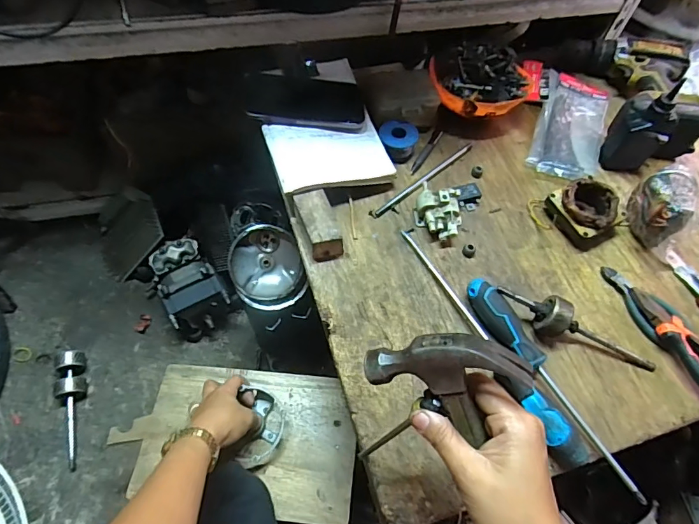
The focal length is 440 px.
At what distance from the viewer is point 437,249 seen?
56.1 cm

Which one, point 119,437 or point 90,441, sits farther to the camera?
point 90,441

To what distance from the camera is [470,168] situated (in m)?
0.629

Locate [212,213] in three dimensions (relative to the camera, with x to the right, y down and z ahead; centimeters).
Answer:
(-25.9, -9.2, 84.2)

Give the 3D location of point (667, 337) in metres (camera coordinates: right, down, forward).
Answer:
(0.352, 0.083, 0.491)

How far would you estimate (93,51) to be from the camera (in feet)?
2.018

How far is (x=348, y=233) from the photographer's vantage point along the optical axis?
567 mm

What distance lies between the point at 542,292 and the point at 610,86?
437mm

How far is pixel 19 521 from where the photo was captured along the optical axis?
0.617m

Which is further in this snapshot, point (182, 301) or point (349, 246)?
point (182, 301)

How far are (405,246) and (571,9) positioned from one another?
1.723ft

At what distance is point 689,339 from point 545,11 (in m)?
0.556

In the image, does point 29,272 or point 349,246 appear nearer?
point 349,246

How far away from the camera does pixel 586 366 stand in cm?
49.2

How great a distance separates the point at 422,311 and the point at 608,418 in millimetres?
221

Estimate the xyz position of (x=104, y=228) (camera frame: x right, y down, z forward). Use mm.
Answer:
(-503, -69, 910)

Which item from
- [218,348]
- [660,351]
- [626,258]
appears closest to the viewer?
[660,351]

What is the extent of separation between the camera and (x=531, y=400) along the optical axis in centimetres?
44.3

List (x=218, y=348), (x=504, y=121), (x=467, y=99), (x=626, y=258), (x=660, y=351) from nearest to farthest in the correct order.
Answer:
(x=660, y=351)
(x=626, y=258)
(x=467, y=99)
(x=504, y=121)
(x=218, y=348)

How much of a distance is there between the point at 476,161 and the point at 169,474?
533mm

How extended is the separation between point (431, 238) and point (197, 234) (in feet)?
1.616

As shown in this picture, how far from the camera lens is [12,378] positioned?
76.1 centimetres

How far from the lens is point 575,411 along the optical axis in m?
0.458
